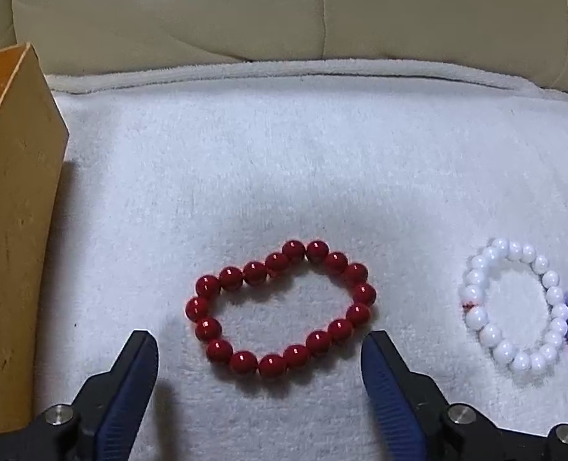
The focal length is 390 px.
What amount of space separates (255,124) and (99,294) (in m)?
0.13

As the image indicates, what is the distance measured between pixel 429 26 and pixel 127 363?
29.6 centimetres

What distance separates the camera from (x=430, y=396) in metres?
0.08

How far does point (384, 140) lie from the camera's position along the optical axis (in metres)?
0.21

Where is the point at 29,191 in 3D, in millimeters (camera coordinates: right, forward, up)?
(-101, 132, 16)

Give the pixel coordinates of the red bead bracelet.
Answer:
[282,307]

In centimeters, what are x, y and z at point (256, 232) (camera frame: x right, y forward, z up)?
(-1.2, 16.6, -0.1)

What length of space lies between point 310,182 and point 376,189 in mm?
33

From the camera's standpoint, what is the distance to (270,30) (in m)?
0.24

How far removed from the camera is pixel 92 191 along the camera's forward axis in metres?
0.18

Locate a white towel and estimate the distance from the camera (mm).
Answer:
[321,194], 183 mm

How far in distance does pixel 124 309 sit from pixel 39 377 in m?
0.04

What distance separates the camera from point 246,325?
0.459ft

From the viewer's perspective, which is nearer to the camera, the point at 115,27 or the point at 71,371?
the point at 71,371

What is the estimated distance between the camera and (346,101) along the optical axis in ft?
0.78

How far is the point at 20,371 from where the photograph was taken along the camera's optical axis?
0.353ft

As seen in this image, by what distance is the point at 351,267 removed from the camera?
5.99 inches

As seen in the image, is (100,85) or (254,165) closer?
(254,165)

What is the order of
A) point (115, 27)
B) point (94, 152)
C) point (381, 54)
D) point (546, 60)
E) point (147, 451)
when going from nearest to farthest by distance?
point (147, 451), point (94, 152), point (115, 27), point (381, 54), point (546, 60)
